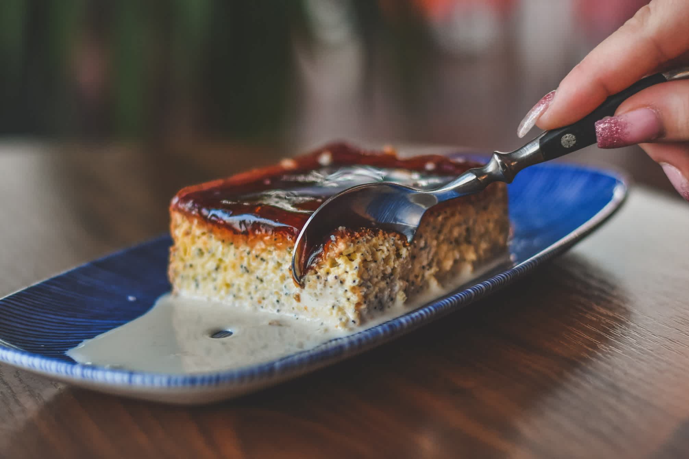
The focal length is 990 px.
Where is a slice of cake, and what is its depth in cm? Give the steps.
Pixel: (351, 258)
Edges: (171, 247), (508, 226)
Size in the image = √((508 − 171)² + (247 − 226)²) = 338 px
Physical size ≈ 9.5 cm
Distance = focal length × physical size ÷ size in the image = 990 × 9.5 ÷ 338 = 27.8 cm
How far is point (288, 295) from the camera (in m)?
0.269
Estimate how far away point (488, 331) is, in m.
0.247
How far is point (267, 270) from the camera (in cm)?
27.4
